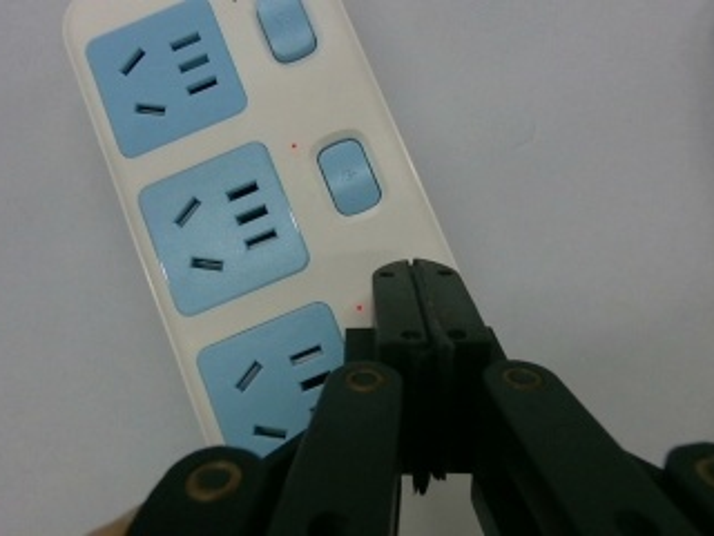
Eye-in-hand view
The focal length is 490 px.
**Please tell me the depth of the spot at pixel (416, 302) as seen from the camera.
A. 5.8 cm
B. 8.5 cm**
B

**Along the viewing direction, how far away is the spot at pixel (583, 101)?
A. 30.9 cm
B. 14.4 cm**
B

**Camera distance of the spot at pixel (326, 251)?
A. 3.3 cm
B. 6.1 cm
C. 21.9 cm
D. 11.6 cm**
D

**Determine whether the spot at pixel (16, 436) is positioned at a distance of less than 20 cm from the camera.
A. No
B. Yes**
B

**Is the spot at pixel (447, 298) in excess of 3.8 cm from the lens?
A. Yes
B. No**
A

